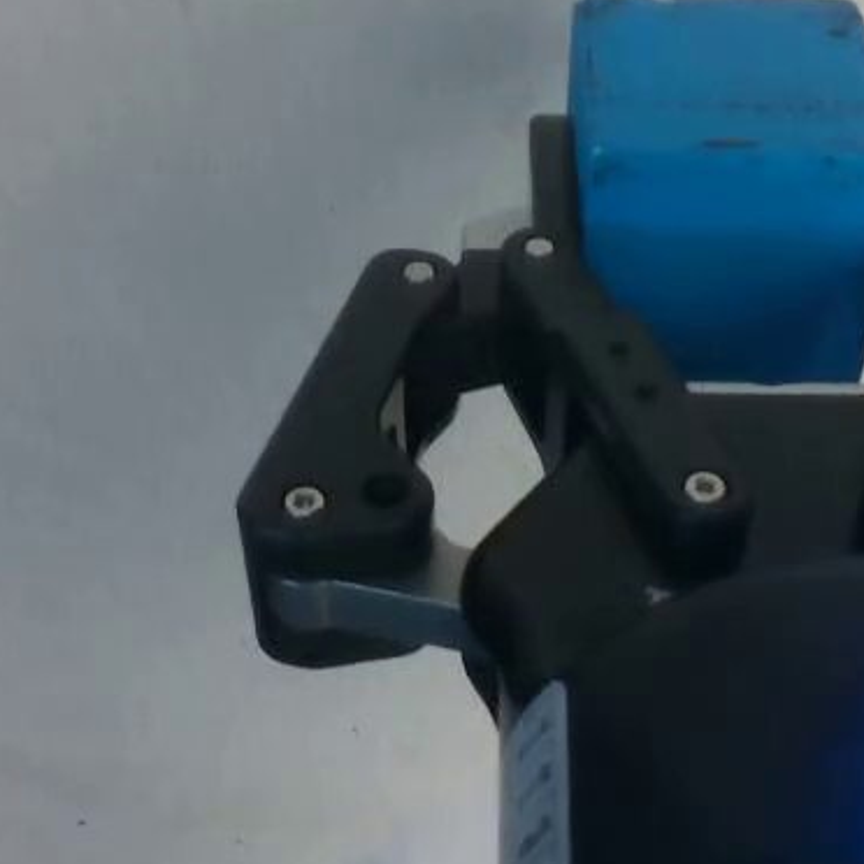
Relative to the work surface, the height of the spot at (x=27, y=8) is 0 cm.
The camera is 31 cm above the work surface.
